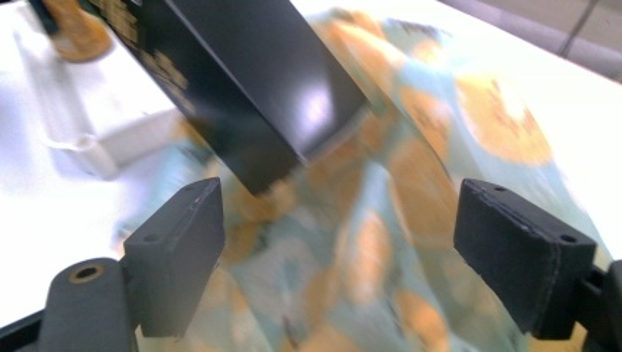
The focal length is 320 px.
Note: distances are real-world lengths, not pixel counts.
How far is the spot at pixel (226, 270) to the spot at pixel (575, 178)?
10.5 in
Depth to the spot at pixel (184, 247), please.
2.8 in
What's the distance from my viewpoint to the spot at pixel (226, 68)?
4.6 in
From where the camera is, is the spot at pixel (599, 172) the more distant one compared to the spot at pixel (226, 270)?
yes
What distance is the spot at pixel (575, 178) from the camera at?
9.6 in
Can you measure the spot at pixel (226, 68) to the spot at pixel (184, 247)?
2.8 in
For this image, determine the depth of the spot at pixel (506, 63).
13.6 in
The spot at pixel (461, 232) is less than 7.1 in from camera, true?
yes
